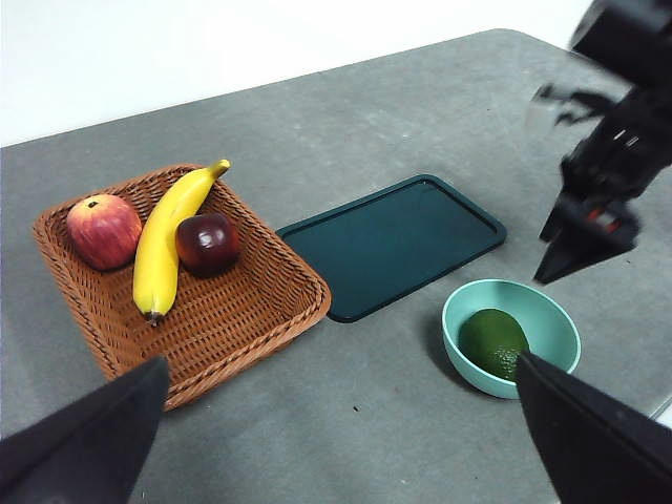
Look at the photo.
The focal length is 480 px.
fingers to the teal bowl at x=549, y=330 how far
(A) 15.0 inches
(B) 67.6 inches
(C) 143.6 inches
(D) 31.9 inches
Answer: A
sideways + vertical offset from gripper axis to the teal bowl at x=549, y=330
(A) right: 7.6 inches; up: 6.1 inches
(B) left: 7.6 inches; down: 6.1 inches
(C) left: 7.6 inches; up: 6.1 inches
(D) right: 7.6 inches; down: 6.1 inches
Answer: D
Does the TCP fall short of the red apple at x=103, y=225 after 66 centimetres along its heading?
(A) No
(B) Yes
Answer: A
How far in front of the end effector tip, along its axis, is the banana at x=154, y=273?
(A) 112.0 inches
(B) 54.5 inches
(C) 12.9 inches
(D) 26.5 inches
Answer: C
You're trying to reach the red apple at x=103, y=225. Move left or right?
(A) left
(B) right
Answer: A
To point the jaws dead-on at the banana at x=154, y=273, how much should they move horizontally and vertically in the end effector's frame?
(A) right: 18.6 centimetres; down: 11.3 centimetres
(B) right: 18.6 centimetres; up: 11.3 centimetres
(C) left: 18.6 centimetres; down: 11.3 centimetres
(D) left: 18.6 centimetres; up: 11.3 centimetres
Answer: C
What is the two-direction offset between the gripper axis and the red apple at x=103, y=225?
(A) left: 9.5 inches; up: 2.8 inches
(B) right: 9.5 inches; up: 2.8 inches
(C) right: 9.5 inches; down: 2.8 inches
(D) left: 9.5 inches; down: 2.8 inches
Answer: D
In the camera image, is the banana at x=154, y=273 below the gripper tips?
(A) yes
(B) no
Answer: B
